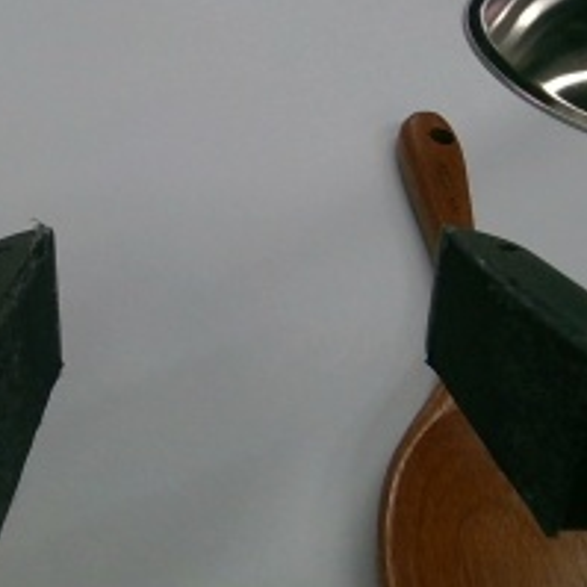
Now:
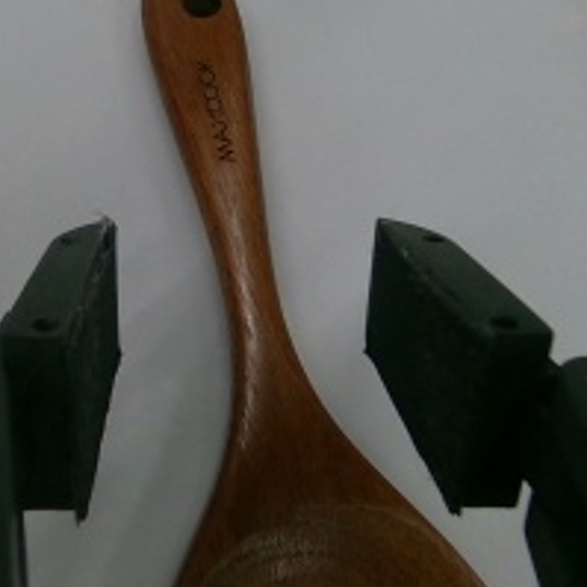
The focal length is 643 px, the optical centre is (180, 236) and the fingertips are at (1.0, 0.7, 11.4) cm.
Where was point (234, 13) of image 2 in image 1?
[459, 148]
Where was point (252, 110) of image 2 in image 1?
[468, 195]
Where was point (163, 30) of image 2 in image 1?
[418, 144]
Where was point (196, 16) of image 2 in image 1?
[438, 142]
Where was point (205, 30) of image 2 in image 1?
[443, 150]
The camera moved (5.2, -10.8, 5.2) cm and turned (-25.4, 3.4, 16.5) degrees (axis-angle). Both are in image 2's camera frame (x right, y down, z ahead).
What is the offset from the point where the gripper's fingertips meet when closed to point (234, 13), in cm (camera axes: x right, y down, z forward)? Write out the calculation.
In image 1: (459, 148)
Lens distortion: small
With the camera's turn undone = (459, 148) rotated by (25.4, -3.4, -16.5) degrees = (379, -267)
Disparity in y = -267 − 13 = -280 px
Pixels from centre = -267 − 236 = -503 px
Depth = (focal length × move down − pixels from centre × move ahead) / disparity = (643 × (-10.8) − (-503) × 5.2) / (-280) = (-6944.4 − (-2615.6)) / (-280) = -4328.8 / (-280) = 15.5 cm
Right of the camera = (x − centre x) × depth / focal length = (234 − 180) × 15.5 / 643 = 1.3 cm
Down from the camera = (y − centre y) × depth / focal length = (13 − 236) × 15.5 / 643 = -5.4 cm
Offset = (right, down, depth) − fingertips = (1.3, -5.4, 15.5) − (1.0, 0.7, 11.4) = (0.3, -6.1, 4.1) cm
Between the fingers? no
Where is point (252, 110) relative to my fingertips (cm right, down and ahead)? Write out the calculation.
In image 1: (468, 195)
Lens distortion: small
With the camera's turn undone = (468, 195) rotated by (25.4, -3.4, -16.5) degrees = (396, -205)
Disparity in y = -205 − 110 = -315 px
Pixels from centre = -205 − 236 = -441 px
Depth = (focal length × move down − pixels from centre × move ahead) / disparity = (643 × (-10.8) − (-441) × 5.2) / (-315) = (-6944.4 − (-2293.2)) / (-315) = -4651.2 / (-315) = 14.8 cm
Right of the camera = (x − centre x) × depth / focal length = (252 − 180) × 14.8 / 643 = 1.7 cm
Down from the camera = (y − centre y) × depth / focal length = (110 − 236) × 14.8 / 643 = -2.9 cm
Offset = (right, down, depth) − fingertips = (1.7, -2.9, 14.8) − (1.0, 0.7, 11.4) = (0.7, -3.6, 3.4) cm
Between the fingers? no
